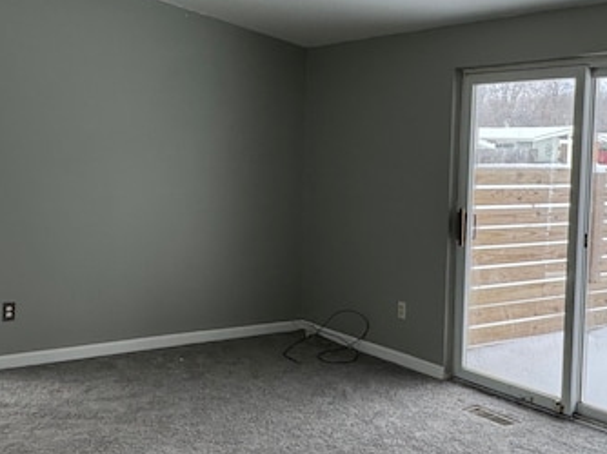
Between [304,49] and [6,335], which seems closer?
[6,335]

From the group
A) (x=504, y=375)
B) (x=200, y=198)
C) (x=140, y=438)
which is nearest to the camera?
(x=140, y=438)

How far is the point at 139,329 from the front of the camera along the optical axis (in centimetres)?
522

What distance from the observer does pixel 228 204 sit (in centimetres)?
552

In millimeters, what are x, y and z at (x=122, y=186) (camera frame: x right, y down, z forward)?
(-1195, -272, 5042)

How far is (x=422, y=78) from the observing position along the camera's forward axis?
480cm

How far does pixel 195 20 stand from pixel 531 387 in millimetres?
3197

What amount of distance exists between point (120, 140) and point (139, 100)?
0.30 m

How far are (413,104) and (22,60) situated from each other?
2.44 metres

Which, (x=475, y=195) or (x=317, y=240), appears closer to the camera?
(x=475, y=195)

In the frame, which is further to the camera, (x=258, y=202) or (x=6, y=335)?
(x=258, y=202)

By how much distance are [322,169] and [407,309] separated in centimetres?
128

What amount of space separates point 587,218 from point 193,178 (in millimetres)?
2611

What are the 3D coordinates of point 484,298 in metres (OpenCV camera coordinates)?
(1.08, 0.43, 4.67)

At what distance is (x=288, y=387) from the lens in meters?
4.55

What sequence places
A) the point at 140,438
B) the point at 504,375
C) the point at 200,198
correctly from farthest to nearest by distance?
the point at 200,198 > the point at 504,375 > the point at 140,438

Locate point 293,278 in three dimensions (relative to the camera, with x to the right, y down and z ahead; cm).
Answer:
(-8, 39, 593)

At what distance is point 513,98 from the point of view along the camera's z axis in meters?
4.39

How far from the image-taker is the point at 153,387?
4.46 m

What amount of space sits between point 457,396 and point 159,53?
2.89 metres

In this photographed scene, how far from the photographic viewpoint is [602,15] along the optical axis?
3811 mm

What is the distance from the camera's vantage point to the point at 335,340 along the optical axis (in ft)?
18.4

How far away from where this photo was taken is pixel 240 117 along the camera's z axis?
5.50 metres
